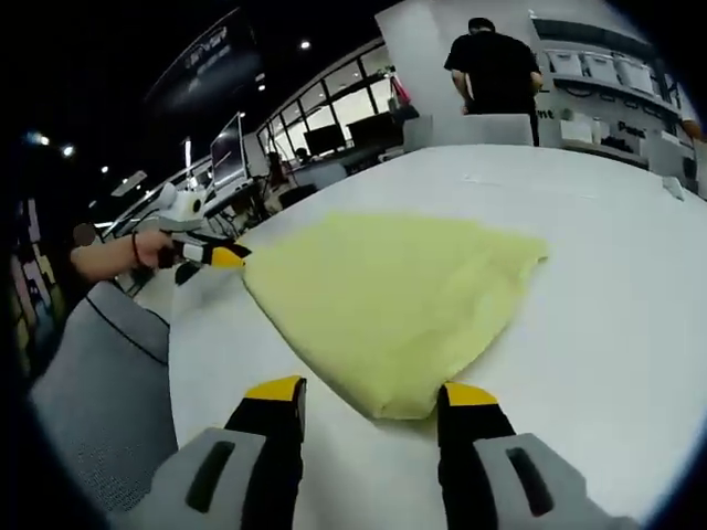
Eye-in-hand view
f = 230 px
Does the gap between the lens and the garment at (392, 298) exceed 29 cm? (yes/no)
no

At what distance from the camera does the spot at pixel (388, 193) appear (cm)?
49.9 cm

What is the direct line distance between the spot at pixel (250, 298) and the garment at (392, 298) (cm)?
19.7 cm

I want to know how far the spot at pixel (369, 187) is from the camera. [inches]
23.8 in

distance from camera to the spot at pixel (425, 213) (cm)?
35.0 cm

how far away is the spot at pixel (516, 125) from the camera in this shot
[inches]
59.4 in

